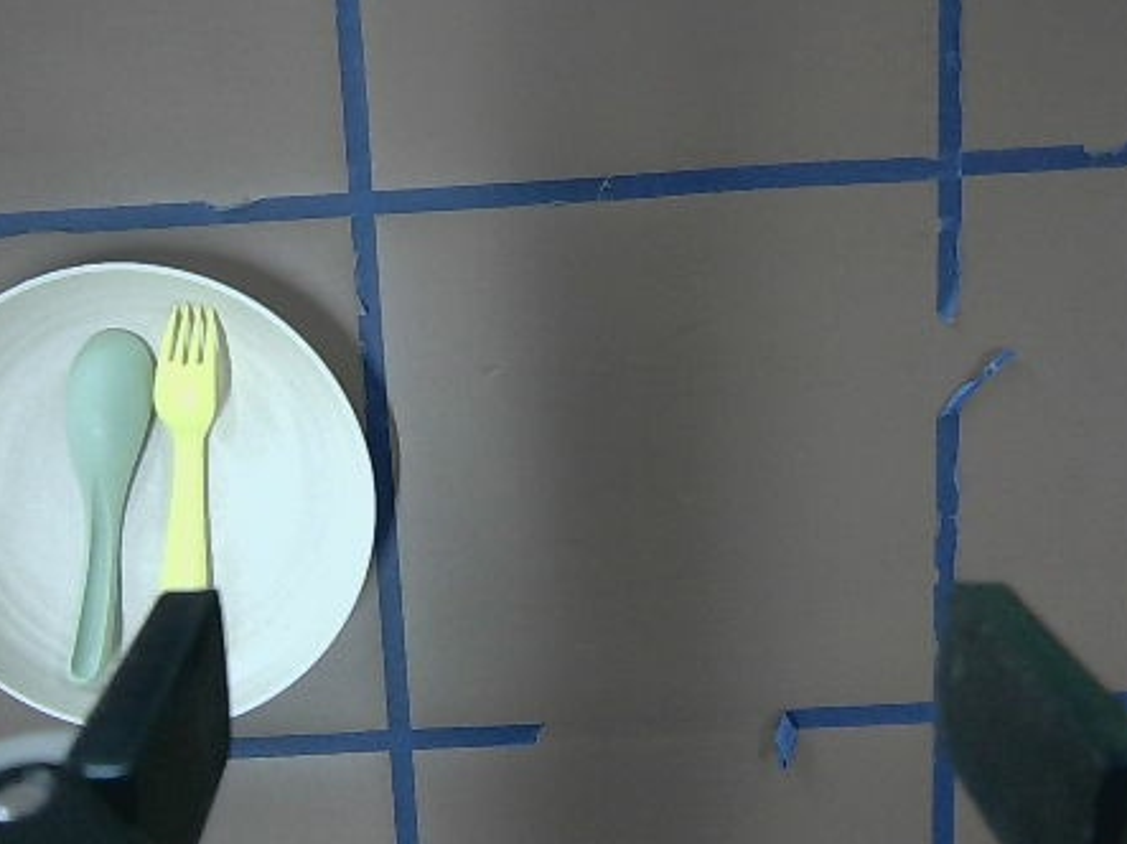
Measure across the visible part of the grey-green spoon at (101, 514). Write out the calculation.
True size: about 14.9 cm
Edges: (92, 680), (113, 328)
Size in pixels = sqrt((113 - 92)^2 + (680 - 328)^2) = 353 px
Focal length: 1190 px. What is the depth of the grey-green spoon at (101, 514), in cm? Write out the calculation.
Distance from the camera = focal length * true size / size in pixels = 1190 * 14.9 / 353 = 50.2 cm
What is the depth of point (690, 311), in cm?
48.4
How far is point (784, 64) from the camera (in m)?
0.467
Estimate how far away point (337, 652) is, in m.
0.512
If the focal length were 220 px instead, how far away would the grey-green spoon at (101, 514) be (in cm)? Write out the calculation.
Distance from the camera = focal length * true size / size in pixels = 220 * 14.9 / 353 = 9.3 cm
